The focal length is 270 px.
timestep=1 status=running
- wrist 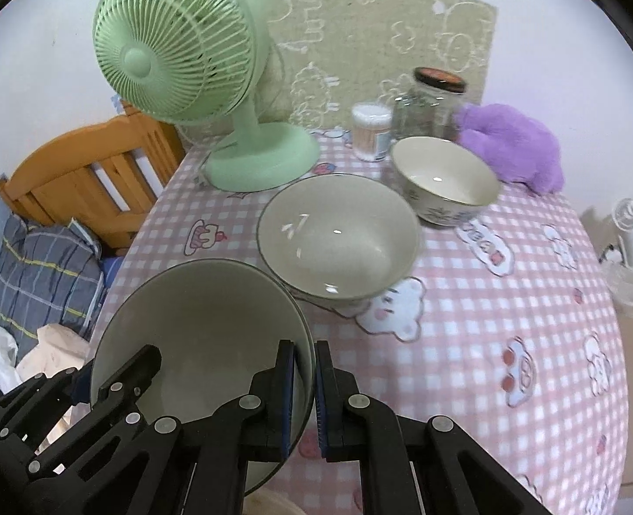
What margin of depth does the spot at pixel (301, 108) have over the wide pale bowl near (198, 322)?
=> With the wide pale bowl near (198, 322) set to zero depth, the spot at pixel (301, 108) sits at 10.5 inches.
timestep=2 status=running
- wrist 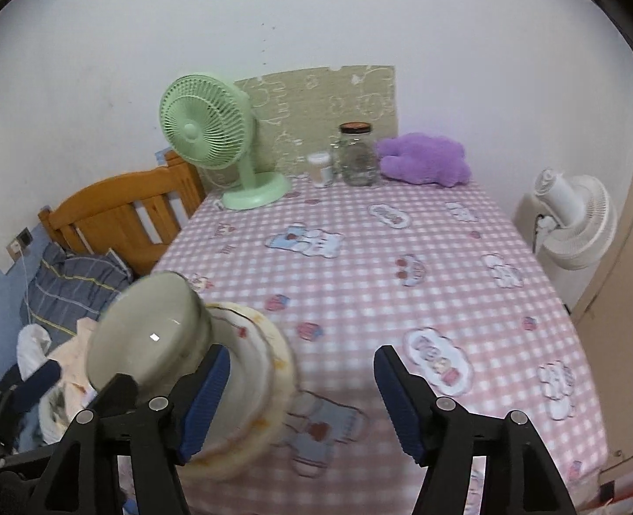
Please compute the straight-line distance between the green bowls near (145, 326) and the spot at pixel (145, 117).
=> Between the green bowls near (145, 326) and the spot at pixel (145, 117), the distance is 27.5 inches.
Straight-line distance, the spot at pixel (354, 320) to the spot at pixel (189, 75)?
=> distance from the spot at pixel (354, 320) to the spot at pixel (189, 75) is roughly 19.6 inches
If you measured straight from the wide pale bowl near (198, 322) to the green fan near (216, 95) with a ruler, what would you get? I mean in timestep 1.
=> The estimated distance from the green fan near (216, 95) to the wide pale bowl near (198, 322) is 8.1 inches.
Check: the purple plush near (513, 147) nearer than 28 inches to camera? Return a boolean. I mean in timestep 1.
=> true
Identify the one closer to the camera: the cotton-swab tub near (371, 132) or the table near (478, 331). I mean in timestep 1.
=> Comparing the cotton-swab tub near (371, 132) and the table near (478, 331), the smaller distance from the camera belongs to the table.
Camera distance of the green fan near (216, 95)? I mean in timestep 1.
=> The z-distance from the camera to the green fan near (216, 95) is 8.3 inches.
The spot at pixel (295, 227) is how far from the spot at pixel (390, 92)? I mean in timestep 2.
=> The segment joining the spot at pixel (390, 92) and the spot at pixel (295, 227) has a length of 16.4 inches.
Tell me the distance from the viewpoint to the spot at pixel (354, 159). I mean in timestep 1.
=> Along the camera's viewing axis, the spot at pixel (354, 159) is 14.8 inches out.
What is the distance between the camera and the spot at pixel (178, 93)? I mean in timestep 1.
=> The camera sees the spot at pixel (178, 93) at a depth of 7.6 inches.
